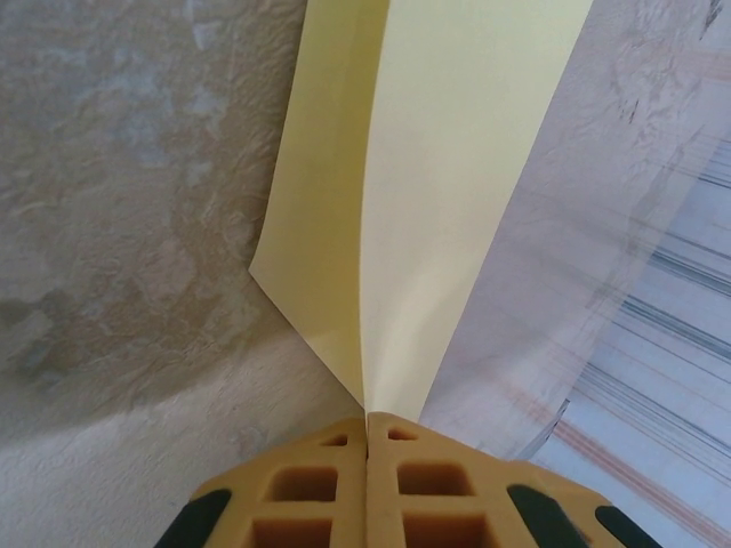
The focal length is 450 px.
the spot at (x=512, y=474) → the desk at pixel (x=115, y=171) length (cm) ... 7.2
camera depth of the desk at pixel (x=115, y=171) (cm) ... 6.2
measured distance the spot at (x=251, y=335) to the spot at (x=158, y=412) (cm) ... 2.4
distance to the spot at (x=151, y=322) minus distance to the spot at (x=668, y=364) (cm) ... -49.2
